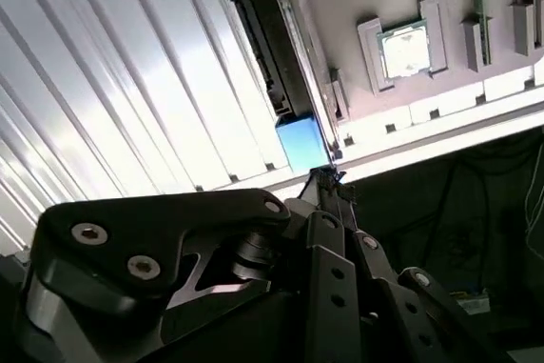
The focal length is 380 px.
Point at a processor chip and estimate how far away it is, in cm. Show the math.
Location: (404, 45)
Opposite edges: (401, 26), (409, 75)
Span in pixels = sqrt((409 - 401)^2 + (75 - 26)^2) = 50 px
Real span: about 3.6 cm
Distance = focal length * real span / span in pixels = 380 * 3.6 / 50 = 27.4 cm
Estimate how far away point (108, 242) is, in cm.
7.2
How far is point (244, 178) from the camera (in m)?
0.375
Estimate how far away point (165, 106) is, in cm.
33.9
